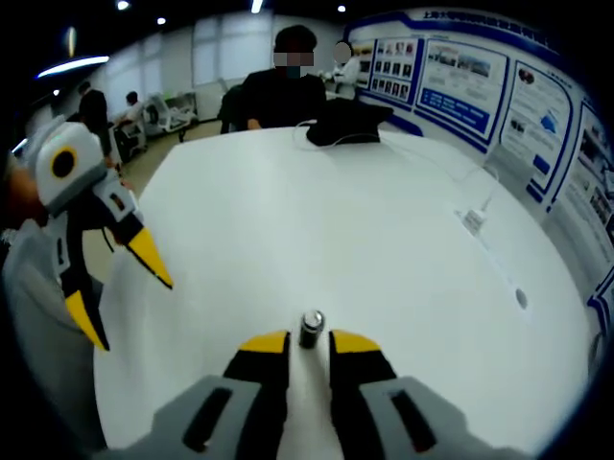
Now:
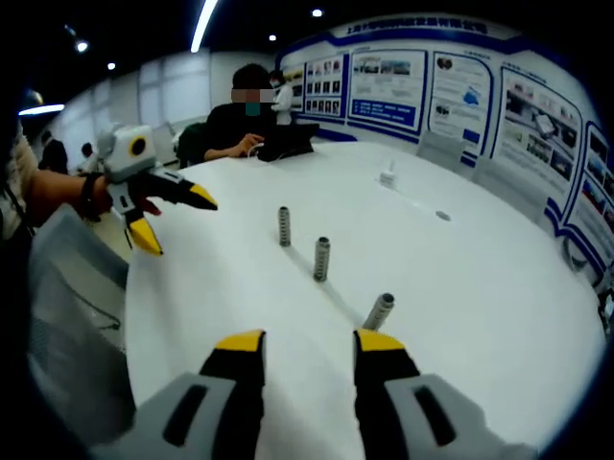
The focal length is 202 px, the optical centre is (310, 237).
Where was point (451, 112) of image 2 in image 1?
[526, 131]
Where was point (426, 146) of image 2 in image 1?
[494, 159]
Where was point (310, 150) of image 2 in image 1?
[376, 140]
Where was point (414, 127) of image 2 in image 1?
[485, 136]
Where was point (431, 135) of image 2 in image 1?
[500, 149]
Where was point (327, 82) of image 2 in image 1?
[398, 64]
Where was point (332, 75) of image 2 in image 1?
[404, 57]
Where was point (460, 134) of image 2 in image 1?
[530, 158]
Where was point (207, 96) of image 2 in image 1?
[268, 57]
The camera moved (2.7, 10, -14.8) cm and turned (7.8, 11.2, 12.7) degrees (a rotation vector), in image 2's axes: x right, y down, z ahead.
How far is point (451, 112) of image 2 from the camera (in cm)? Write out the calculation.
Match in image 1: (526, 131)
Lens distortion: too large to triangulate
Depth ≈ 134.7 cm
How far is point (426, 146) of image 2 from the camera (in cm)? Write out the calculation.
Match in image 1: (494, 159)
Lens distortion: too large to triangulate
Depth ≈ 157.4 cm
